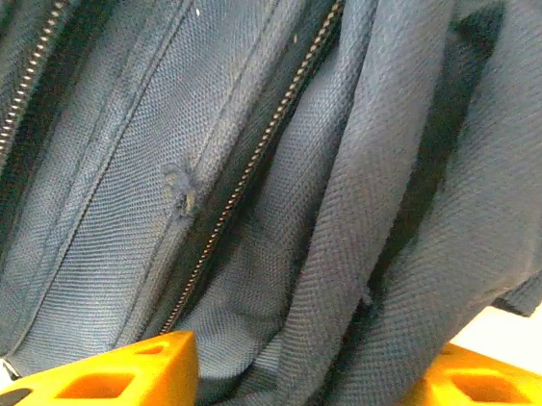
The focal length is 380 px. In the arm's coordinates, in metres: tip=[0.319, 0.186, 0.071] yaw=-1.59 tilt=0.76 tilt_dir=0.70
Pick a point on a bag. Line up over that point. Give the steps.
Bag: at (182, 137)
Where the gripper would land: (293, 348)
Offset right in the image ≈ -0.007 m
Offset up in the image ≈ 0.047 m
Image right, in the arm's axes = (cos(yaw), sin(yaw)) = (cos(-1.59), sin(-1.59)) = (-0.019, -1.000)
Image up, in the arm's axes = (-sin(yaw), cos(yaw)) = (1.000, -0.019)
Move = offset right × image right + offset up × image up = -0.007 × (-0.019, -1.000) + 0.047 × (1.000, -0.019) = (0.047, 0.006) m
New position = tip + move = (0.319, 0.186) + (0.047, 0.006) = (0.366, 0.192) m
Length of the move = √(0.047² + 0.006²) = 0.047 m
Lined up to begin with (within 0.02 m)? 0.047 ≥ 0.02, so no
